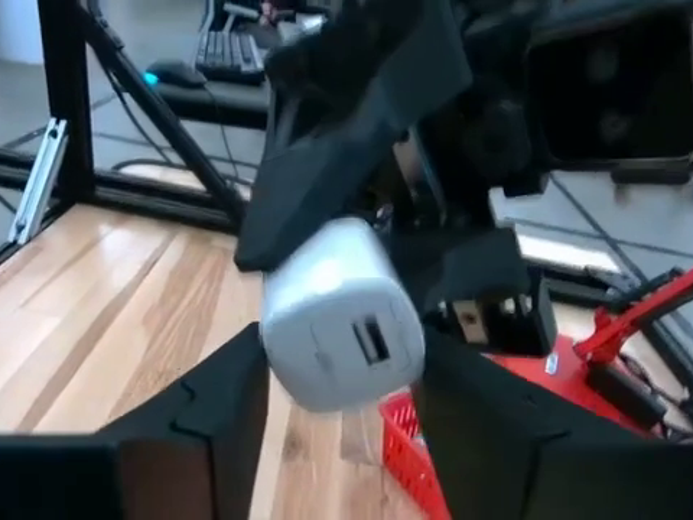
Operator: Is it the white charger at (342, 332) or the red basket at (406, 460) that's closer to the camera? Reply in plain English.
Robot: The white charger at (342, 332) and the red basket at (406, 460) differ in depth, and the closer of them is the white charger.
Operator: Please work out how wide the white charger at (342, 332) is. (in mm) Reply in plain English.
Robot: The estimated width of the white charger at (342, 332) is 28 millimetres.
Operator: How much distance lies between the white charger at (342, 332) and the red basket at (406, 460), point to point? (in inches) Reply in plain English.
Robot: Between the white charger at (342, 332) and the red basket at (406, 460), the distance is 11.4 inches.
